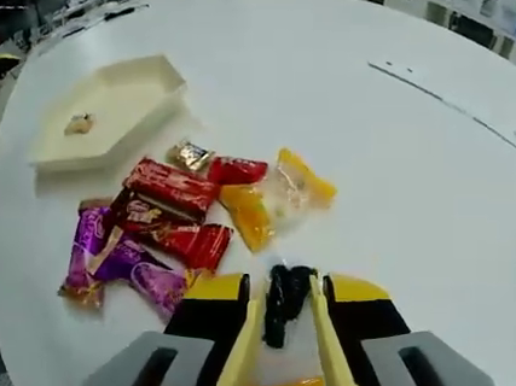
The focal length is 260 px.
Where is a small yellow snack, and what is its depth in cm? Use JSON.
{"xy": [265, 206], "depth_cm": 16.6}
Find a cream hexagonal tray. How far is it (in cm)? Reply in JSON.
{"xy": [131, 97], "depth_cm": 27.7}
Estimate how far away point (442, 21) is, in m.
1.950
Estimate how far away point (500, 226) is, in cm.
16.5
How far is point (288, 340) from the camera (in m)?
0.118
